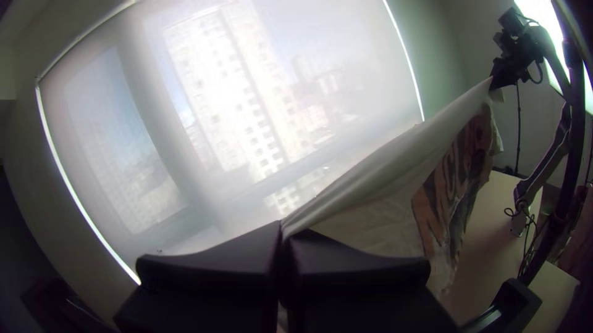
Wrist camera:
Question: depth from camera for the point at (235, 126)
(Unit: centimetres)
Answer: 72.3 centimetres

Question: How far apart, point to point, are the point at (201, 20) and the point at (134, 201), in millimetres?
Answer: 722 millimetres

